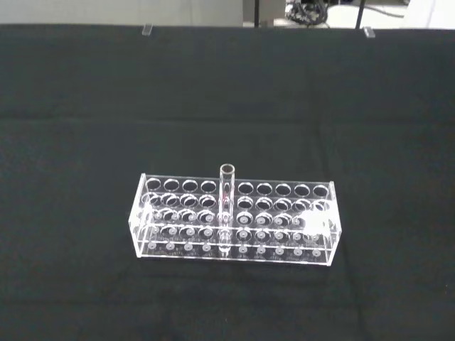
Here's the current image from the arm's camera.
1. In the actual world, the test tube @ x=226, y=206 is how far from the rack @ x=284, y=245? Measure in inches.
3.8in.
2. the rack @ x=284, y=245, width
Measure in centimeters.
10.6cm.
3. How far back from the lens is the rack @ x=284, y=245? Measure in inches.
21.4in.
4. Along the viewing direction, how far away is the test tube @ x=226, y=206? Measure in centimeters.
51.0cm.
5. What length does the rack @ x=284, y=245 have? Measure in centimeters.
25.0cm.
